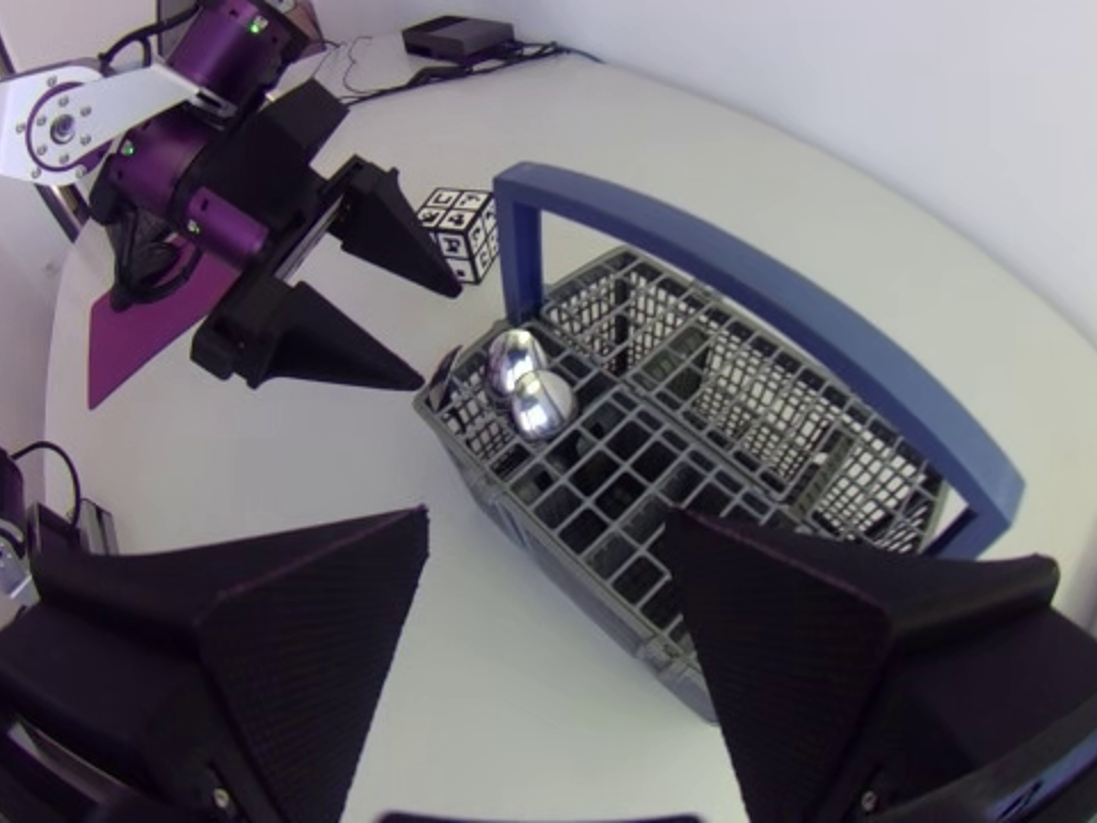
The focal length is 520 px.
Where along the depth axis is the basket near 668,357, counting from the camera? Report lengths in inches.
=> around 9.6 inches
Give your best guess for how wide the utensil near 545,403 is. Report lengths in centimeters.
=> around 2.8 centimeters
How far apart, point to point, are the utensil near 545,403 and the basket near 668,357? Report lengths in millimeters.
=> around 66 millimeters
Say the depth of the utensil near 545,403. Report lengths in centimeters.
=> around 22.0 centimeters
